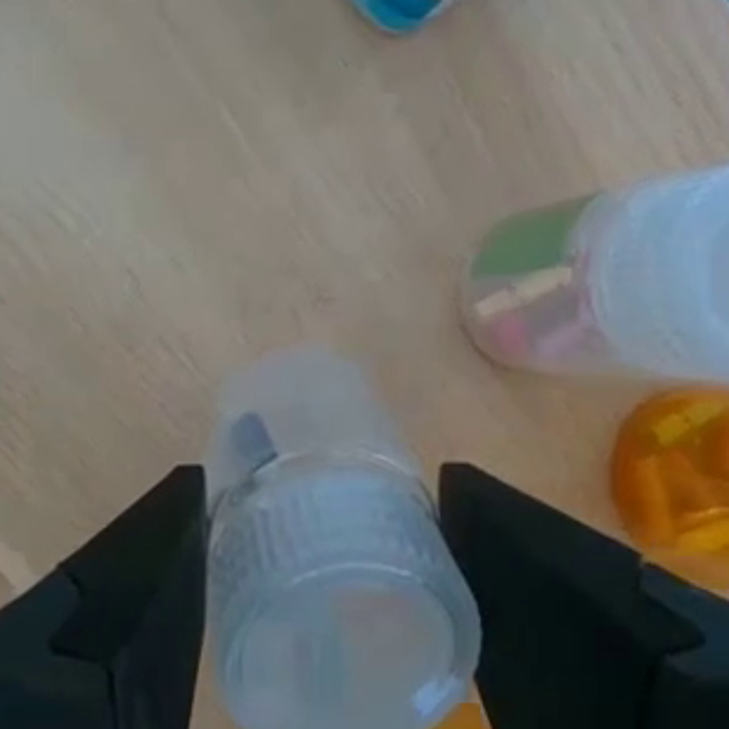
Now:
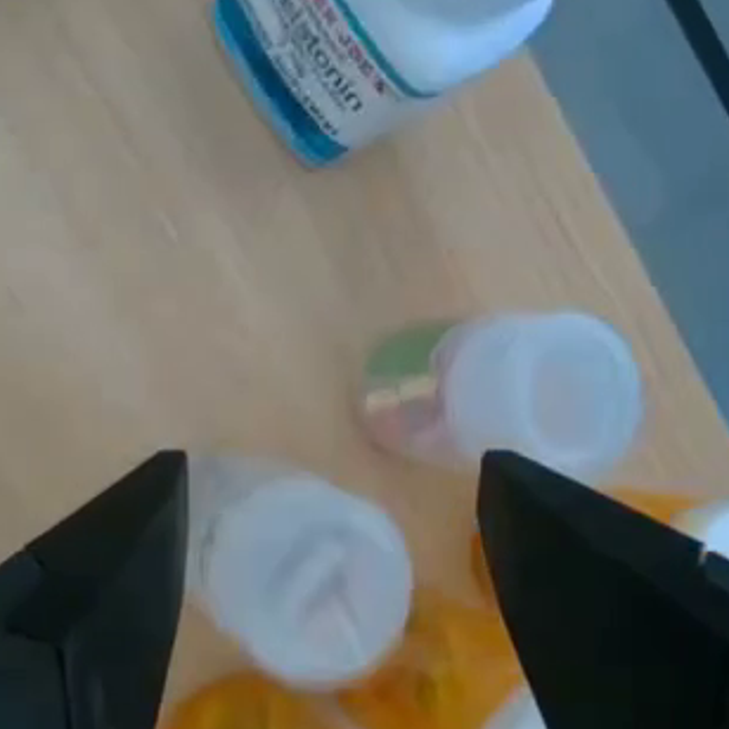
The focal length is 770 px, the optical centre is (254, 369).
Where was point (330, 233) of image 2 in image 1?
[418, 111]
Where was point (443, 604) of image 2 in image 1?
hidden
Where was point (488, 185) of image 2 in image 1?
[604, 37]
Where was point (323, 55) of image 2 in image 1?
out of view
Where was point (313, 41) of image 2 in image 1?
out of view
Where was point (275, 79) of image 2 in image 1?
out of view
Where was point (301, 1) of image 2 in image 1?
out of view
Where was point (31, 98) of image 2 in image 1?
out of view
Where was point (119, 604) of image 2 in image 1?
on the gripper
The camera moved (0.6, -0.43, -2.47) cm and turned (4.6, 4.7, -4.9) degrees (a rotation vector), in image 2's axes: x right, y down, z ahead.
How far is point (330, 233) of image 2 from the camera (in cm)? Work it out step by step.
Match in image 1: (418, 111)
Lens distortion: small
With the camera's turn undone = (418, 111) rotated by (-4.6, -4.7, 4.9) degrees = (368, 193)
Shift in y = 193 - 233 = -40 px
Pixels from centre = 193 - 369 = -176 px
Depth = (focal length * move down - pixels from centre * move ahead) / shift = (770 * (-0.43) - (-176) * (-2.47)) / (-40) = (-331.1 - 434.72) / (-40) = -765.82 / (-40) = 19.1 cm
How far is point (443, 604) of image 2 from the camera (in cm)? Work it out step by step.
Match in image 1: hidden, so can't triangulate
Estimated depth ~ 19.3 cm
